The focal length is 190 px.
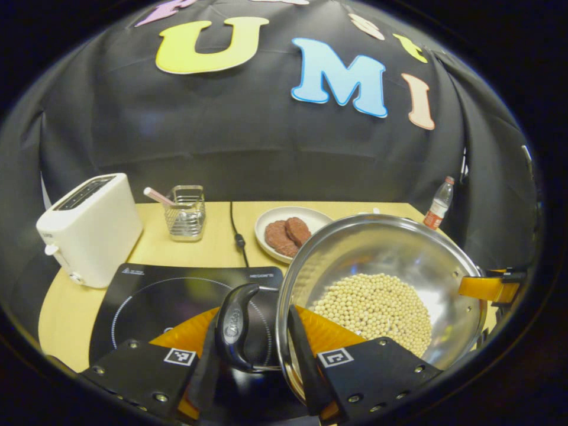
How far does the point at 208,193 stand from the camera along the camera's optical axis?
0.572 metres

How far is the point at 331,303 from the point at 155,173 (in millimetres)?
598

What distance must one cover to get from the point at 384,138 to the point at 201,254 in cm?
72.9

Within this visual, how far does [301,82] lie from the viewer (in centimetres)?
43.6

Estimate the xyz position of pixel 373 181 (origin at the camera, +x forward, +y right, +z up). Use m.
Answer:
(0.677, 0.352, 0.138)

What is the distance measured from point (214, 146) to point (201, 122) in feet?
0.307

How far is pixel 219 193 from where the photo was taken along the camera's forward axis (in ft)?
1.912

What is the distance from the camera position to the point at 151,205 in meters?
0.514

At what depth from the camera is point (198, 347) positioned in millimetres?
68

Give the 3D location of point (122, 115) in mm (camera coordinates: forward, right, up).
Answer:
(329, -460, 343)

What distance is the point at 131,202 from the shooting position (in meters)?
0.337

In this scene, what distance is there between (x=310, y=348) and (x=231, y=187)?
1.858 feet

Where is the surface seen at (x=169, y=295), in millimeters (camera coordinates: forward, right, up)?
(206, -157, -133)

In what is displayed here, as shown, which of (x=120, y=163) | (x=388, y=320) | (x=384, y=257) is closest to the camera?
(x=388, y=320)

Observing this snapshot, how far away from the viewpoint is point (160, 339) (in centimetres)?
6.6

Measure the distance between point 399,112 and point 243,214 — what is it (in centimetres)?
72.8

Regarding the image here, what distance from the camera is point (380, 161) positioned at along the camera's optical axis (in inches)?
25.00

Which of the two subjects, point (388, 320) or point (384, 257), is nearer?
point (388, 320)

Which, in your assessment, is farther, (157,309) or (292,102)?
(292,102)

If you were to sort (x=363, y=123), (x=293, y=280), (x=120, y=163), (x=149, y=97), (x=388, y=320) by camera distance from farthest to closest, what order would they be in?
(x=363, y=123), (x=120, y=163), (x=149, y=97), (x=388, y=320), (x=293, y=280)

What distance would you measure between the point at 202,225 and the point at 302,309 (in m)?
0.373

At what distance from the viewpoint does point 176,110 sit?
394mm

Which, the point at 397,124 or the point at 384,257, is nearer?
the point at 384,257
